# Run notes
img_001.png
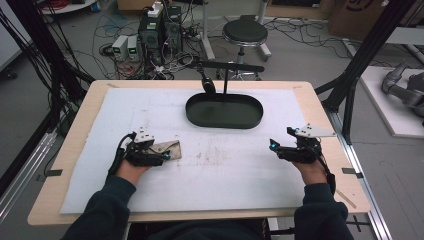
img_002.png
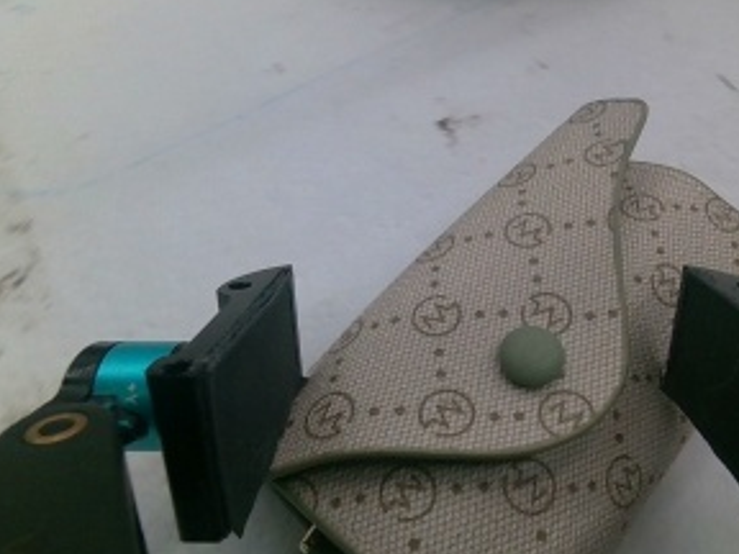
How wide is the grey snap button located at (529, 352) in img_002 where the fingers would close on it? Close to 11 mm.
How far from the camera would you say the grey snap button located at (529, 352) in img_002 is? I'd say 89 mm.
